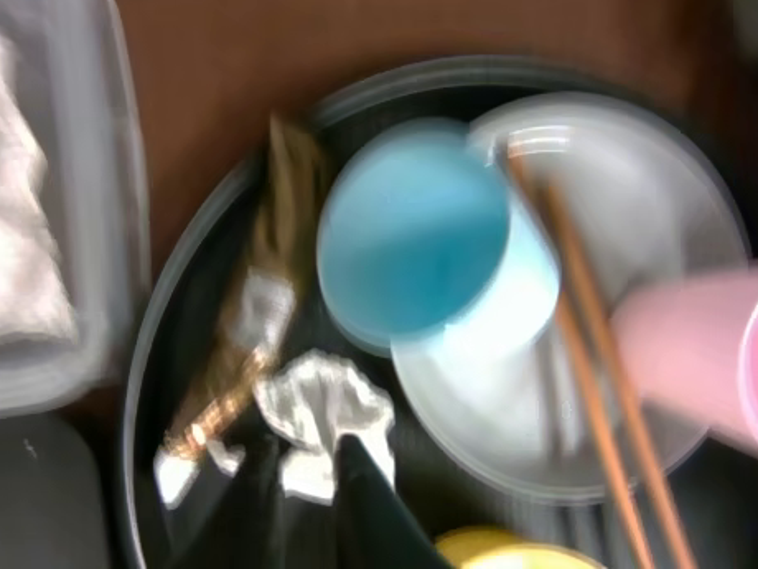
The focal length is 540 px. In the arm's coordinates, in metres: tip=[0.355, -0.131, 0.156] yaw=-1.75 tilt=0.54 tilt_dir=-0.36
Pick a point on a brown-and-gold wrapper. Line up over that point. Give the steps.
Brown-and-gold wrapper: at (272, 277)
Where the gripper would land: (274, 369)
Gap right in the picture ≈ -0.002 m
Gap up in the picture ≈ 0.041 m
Picture right, in the arm's axes = (cos(yaw), sin(yaw)) = (cos(-1.75), sin(-1.75)) = (-0.178, -0.984)
Picture up, in the arm's axes = (-sin(yaw), cos(yaw)) = (0.984, -0.178)
Move = gap right · picture right + gap up · picture up = -0.002 · (-0.178, -0.984) + 0.041 · (0.984, -0.178) = (0.041, -0.005) m
Target = tip + move = (0.355, -0.131) + (0.041, -0.005) = (0.396, -0.136) m
Length of the move = √(0.041² + (-0.005)²) = 0.041 m
Lined up to begin with (within 0.02 m)? 0.041 ≥ 0.02, so no
